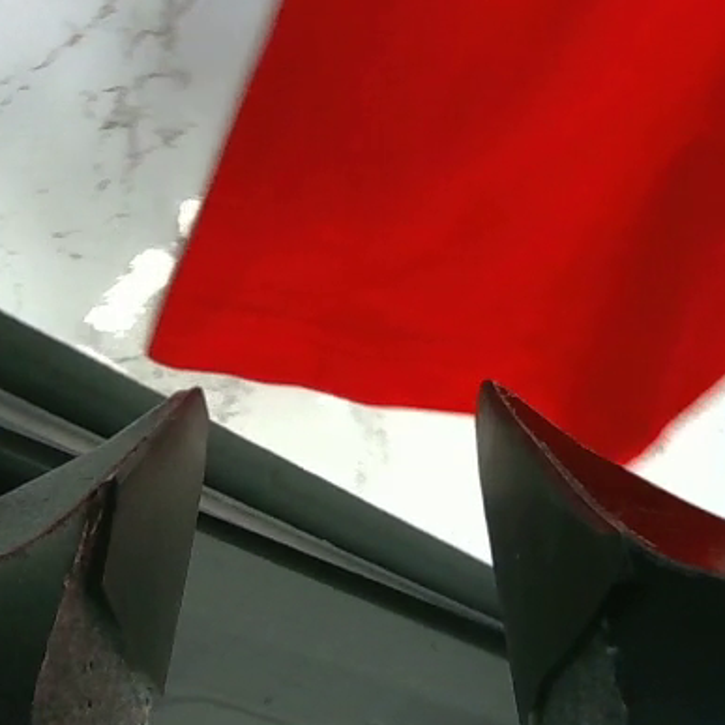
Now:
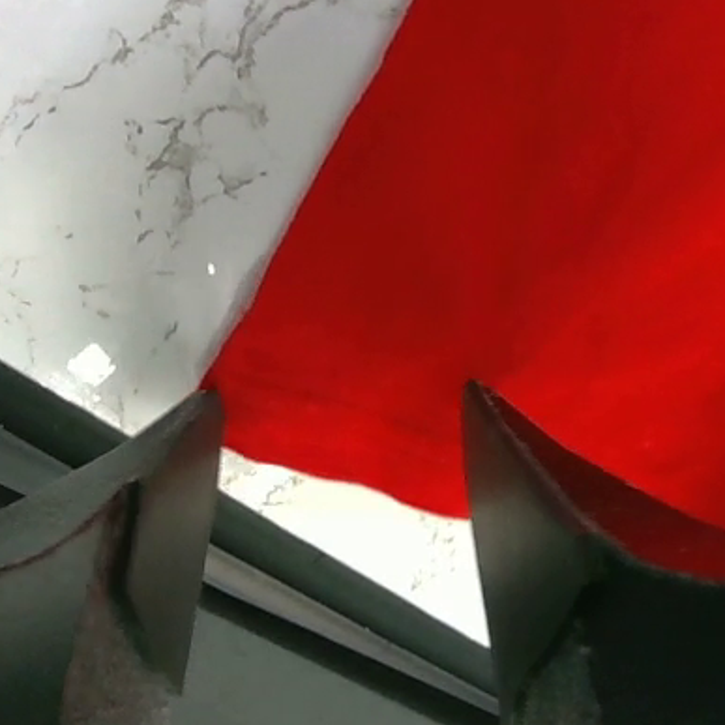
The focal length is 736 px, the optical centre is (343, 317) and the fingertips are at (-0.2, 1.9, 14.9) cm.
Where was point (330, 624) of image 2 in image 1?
[298, 539]
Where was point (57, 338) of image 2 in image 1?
[39, 280]
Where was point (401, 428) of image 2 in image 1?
[328, 330]
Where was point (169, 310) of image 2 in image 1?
[128, 246]
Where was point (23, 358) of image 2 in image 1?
[11, 302]
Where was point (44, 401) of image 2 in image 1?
[30, 343]
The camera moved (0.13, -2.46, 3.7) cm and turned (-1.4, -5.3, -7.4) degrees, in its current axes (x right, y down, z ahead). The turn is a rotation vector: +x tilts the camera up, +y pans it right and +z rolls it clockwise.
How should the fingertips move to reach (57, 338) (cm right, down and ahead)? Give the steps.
In image 1: (39, 280)
Lens distortion: small
With the camera's turn undone = (39, 280) rotated by (1.4, 5.3, 7.4) degrees = (123, 230)
Shift in y = 230 - 338 = -108 px
Pixels from centre = 230 - 317 = -87 px
Depth = (focal length * move down - pixels from centre * move ahead) / shift = (736 * (-2.46) - (-87) * 3.7) / (-108) = (-1810.56 - (-321.9)) / (-108) = -1488.66 / (-108) = 13.8 cm
Right of the camera = (x - centre x) * depth / focal length = (57 - 343) * 13.8 / 736 = -5.4 cm
Down from the camera = (y - centre y) * depth / focal length = (338 - 317) * 13.8 / 736 = 0.4 cm
Offset = (right, down, depth) - fingertips = (-5.4, 0.4, 13.8) - (-0.2, 1.9, 14.9) = (-5.2, -1.5, -1.1) cm
Between the fingers? no
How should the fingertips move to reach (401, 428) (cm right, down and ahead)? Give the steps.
In image 1: (328, 330)
Lens distortion: small
With the camera's turn undone = (328, 330) rotated by (1.4, 5.3, 7.4) degrees = (396, 314)
Shift in y = 314 - 428 = -114 px
Pixels from centre = 314 - 317 = -3 px
Depth = (focal length * move down - pixels from centre * move ahead) / shift = (736 * (-2.46) - (-3) * 3.7) / (-114) = (-1810.56 - (-11.1)) / (-114) = -1799.46 / (-114) = 15.8 cm
Right of the camera = (x - centre x) * depth / focal length = (401 - 343) * 15.8 / 736 = 1.2 cm
Down from the camera = (y - centre y) * depth / focal length = (428 - 317) * 15.8 / 736 = 2.4 cm
Offset = (right, down, depth) - fingertips = (1.2, 2.4, 15.8) - (-0.2, 1.9, 14.9) = (1.4, 0.5, 0.9) cm
Between the fingers? maybe
